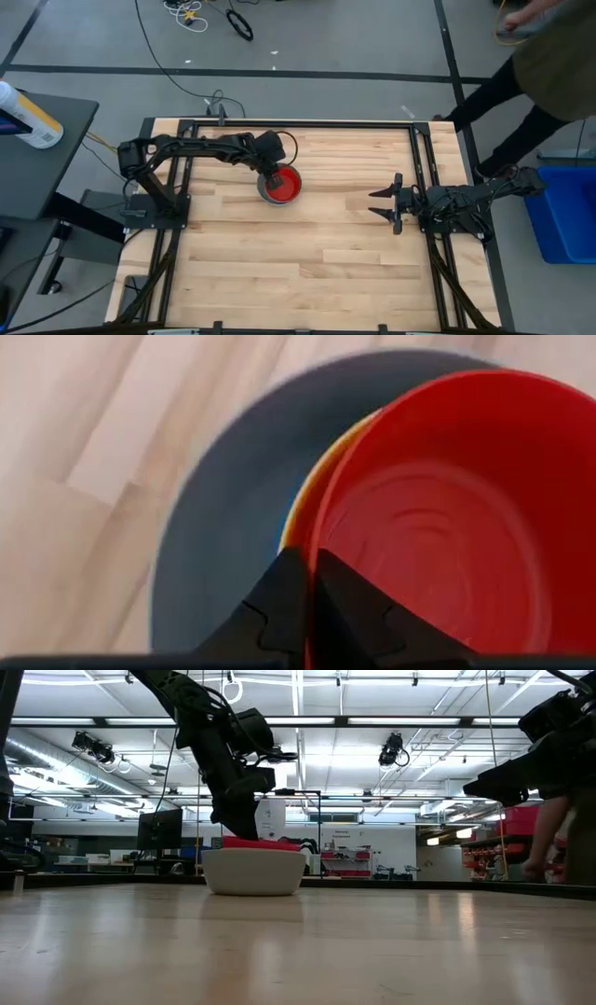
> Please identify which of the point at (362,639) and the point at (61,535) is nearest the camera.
the point at (362,639)
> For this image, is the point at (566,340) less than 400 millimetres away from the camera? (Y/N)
Y
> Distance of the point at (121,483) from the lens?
173 millimetres
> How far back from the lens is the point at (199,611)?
167 millimetres
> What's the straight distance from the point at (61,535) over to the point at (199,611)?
63 millimetres
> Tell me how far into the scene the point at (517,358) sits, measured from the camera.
208 millimetres
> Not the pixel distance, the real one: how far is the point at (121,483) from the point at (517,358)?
187 millimetres
